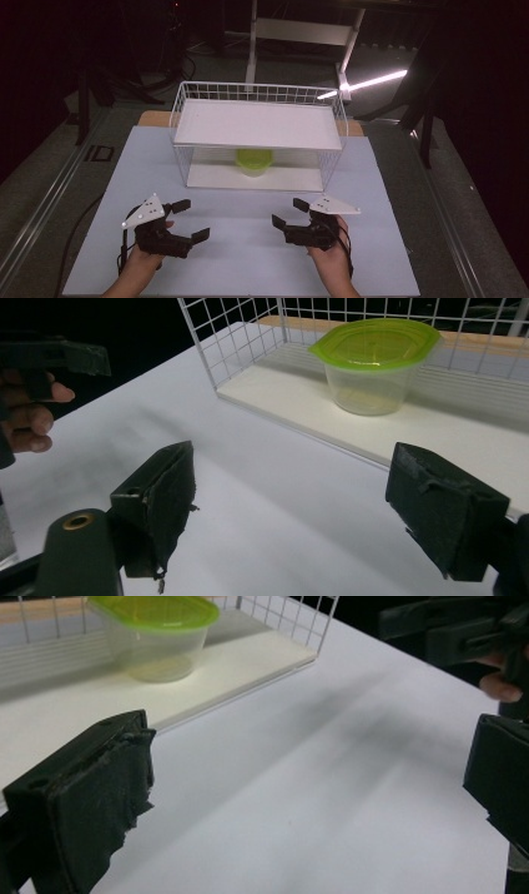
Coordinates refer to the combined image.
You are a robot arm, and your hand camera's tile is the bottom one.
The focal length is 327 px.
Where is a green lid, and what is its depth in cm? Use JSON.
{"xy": [154, 604], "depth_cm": 30.2}
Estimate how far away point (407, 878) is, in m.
0.217
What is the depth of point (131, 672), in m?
0.291
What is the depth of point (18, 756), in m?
0.199
